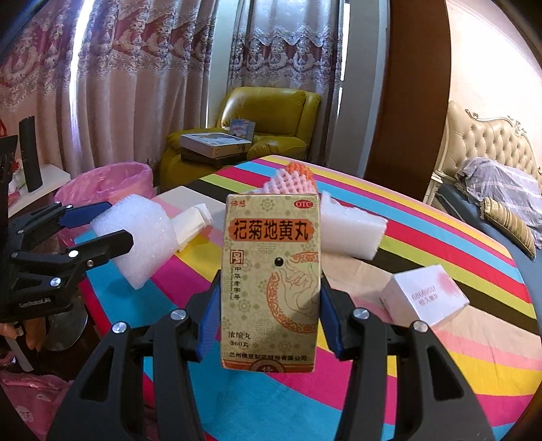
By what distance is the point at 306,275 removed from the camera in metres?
0.10

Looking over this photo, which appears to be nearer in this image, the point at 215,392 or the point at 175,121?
the point at 215,392

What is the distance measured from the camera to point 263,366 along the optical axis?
0.295 feet

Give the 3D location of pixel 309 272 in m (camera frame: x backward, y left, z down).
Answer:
(-0.100, -0.019, 0.024)

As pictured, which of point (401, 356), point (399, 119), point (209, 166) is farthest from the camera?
point (209, 166)

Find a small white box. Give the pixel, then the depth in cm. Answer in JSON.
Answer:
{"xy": [427, 295], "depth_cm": 15.0}

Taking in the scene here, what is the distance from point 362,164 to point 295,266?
154.5 centimetres

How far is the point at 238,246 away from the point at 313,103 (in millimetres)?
1671

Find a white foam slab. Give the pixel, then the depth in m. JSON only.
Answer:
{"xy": [349, 227], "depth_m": 0.227}

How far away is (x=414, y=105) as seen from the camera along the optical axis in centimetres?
52.9

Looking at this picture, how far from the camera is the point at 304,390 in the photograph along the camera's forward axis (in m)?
0.12

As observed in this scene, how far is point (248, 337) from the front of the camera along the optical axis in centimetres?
9.4

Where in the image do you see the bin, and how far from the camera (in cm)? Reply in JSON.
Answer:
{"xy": [105, 183], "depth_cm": 40.3}

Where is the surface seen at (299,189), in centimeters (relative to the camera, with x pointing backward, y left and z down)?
(-20.7, -2.9, -3.3)

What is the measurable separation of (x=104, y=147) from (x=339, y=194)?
1214mm

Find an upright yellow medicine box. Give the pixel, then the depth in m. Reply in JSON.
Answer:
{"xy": [271, 282], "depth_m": 0.100}

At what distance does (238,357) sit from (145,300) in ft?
0.42

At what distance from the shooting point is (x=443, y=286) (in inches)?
6.21

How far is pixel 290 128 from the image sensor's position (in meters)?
1.47

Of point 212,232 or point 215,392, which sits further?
point 212,232

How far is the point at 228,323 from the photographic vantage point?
9.7 centimetres
